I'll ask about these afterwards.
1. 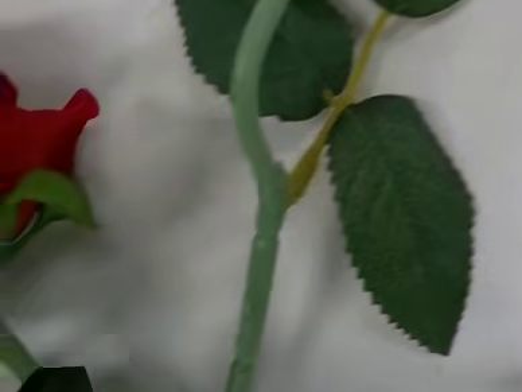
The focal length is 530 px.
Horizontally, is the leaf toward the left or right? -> Right
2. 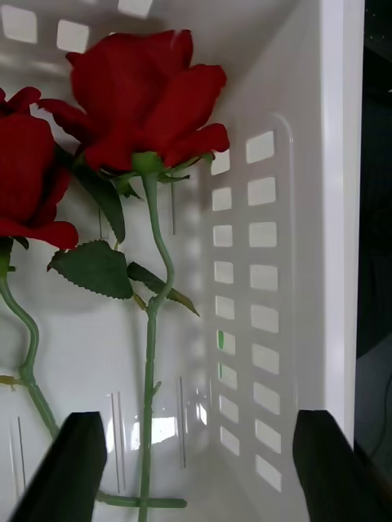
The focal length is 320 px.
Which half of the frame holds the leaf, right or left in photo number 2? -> Left
